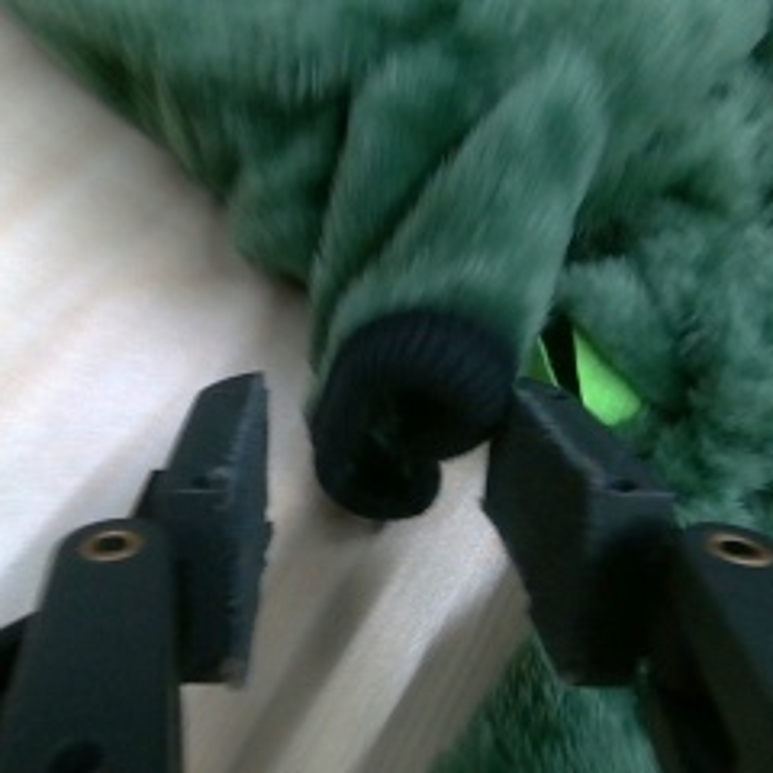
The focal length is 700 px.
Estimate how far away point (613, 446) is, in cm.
8.1
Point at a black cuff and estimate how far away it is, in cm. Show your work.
Location: (394, 426)
Edge pixels: (336, 355), (465, 452)
Size in the image = √((465 - 336)² + (452 - 355)²) = 161 px
Physical size ≈ 2.3 cm
Depth = focal length · physical size / size in the image = 700 · 2.3 / 161 = 10.0 cm
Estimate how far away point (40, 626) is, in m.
0.058
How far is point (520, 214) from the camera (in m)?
0.113
